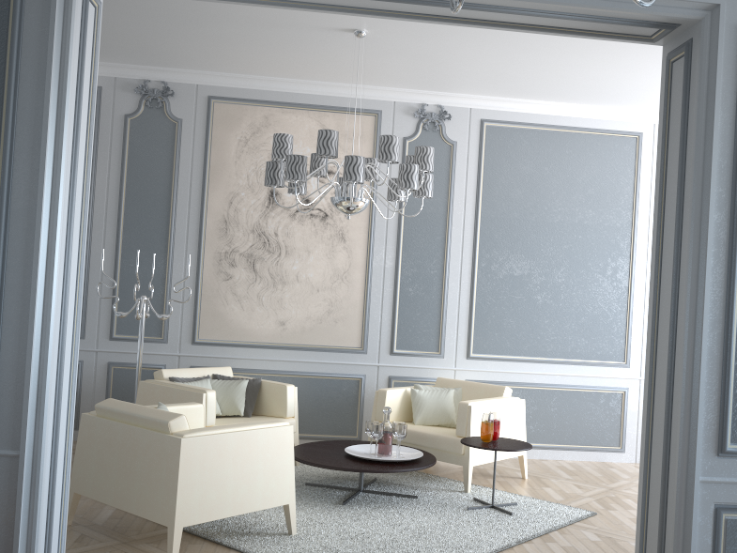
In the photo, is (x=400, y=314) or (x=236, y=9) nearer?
(x=236, y=9)

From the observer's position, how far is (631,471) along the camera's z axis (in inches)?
239

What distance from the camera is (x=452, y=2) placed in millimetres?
1369

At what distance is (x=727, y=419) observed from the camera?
2.70m

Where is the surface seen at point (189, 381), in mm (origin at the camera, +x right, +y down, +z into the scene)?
(-1176, 691, 5522)

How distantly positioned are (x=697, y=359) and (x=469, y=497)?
8.39 feet

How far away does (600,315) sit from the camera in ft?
21.0

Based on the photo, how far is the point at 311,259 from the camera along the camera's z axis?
6.25 metres

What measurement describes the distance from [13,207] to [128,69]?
12.7 ft

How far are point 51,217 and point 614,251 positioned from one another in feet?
15.8

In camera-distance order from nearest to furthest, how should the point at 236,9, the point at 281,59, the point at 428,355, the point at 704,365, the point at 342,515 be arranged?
the point at 704,365
the point at 342,515
the point at 236,9
the point at 281,59
the point at 428,355

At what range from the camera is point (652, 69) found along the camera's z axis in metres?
5.29

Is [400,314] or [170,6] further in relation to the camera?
[400,314]

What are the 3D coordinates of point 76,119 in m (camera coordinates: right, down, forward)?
(-0.92, -0.49, 2.66)

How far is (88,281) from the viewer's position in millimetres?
6141

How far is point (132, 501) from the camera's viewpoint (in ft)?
12.3

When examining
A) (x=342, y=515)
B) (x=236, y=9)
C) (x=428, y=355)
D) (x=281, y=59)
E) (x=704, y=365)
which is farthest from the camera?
(x=428, y=355)

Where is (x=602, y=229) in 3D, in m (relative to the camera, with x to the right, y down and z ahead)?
(1.82, -0.37, 6.42)

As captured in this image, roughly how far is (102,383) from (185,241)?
119 cm

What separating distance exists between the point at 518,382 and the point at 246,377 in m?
2.07

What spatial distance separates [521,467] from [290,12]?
10.8ft

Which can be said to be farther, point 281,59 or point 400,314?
point 400,314

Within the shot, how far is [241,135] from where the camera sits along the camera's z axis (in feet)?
20.4
